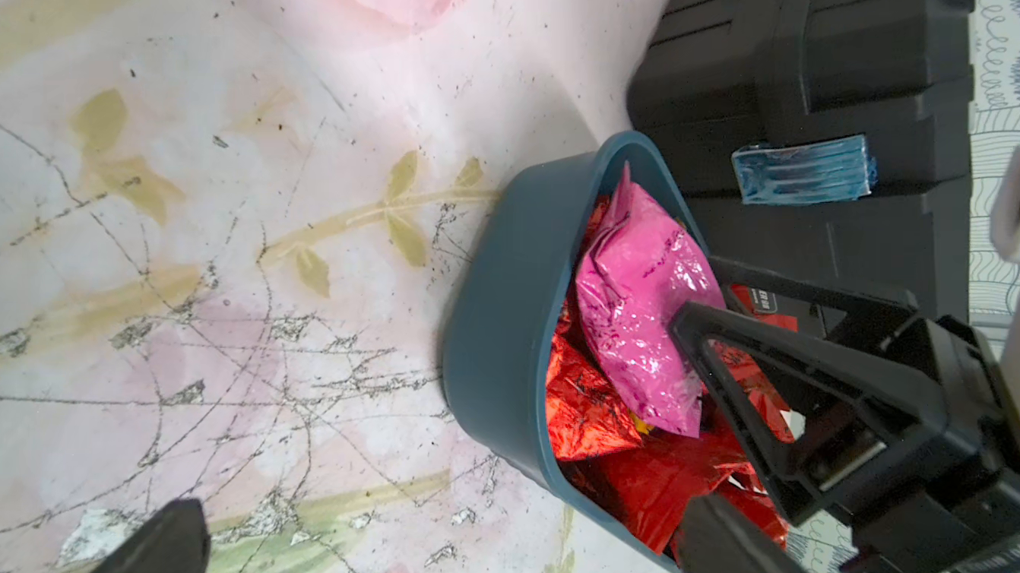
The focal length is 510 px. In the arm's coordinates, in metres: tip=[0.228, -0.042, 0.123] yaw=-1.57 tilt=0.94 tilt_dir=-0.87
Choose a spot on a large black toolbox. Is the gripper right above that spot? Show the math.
Large black toolbox: pixel (811, 42)
Where the gripper would land: (213, 421)
Error right in the image ≈ 0.284 m
Error up in the image ≈ 0.172 m
Image right, in the arm's axes = (cos(yaw), sin(yaw)) = (cos(-1.57), sin(-1.57)) = (0.001, -1.000)
Image up, in the arm's axes = (-sin(yaw), cos(yaw)) = (1.000, 0.001)
Move = error right × image right + error up × image up = 0.284 × (0.001, -1.000) + 0.172 × (1.000, 0.001) = (0.172, -0.284) m
Goal = tip + move = (0.228, -0.042) + (0.172, -0.284) = (0.400, -0.326) m
Distance to move = √(0.172² + (-0.284)²) = 0.332 m
Lined up (within 0.02 m)? 0.332 ≥ 0.02, so no
